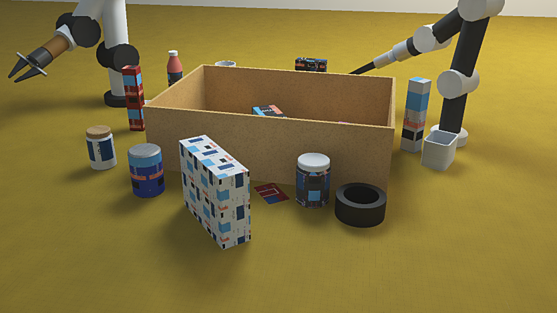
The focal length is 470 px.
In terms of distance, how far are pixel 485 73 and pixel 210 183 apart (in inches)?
62.01

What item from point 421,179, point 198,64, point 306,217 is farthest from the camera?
point 198,64

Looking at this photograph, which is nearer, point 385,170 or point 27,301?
point 27,301

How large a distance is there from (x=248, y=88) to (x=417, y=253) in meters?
0.793

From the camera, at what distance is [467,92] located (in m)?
1.306

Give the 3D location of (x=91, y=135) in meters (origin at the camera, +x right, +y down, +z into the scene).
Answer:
(-0.462, -0.053, 1.162)

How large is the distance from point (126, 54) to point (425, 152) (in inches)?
39.60

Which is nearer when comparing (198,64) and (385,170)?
(385,170)

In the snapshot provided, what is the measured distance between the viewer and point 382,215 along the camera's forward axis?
3.277 ft

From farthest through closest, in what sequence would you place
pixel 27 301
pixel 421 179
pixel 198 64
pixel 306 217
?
pixel 198 64 > pixel 421 179 > pixel 306 217 > pixel 27 301

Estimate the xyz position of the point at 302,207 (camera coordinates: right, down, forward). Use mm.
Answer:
(54, 115, 1058)

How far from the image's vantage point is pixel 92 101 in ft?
5.539

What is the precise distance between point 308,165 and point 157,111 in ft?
1.325

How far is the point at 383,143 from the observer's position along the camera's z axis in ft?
3.456

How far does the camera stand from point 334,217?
1023 mm

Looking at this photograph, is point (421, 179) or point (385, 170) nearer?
point (385, 170)

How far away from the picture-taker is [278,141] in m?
1.109

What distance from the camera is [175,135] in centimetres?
116.4

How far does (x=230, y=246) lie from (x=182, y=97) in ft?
1.928

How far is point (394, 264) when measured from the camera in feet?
2.898

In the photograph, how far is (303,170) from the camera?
3.356ft

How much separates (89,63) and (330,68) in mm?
1089

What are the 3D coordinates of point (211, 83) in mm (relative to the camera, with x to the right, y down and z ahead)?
(-215, -235, 1512)
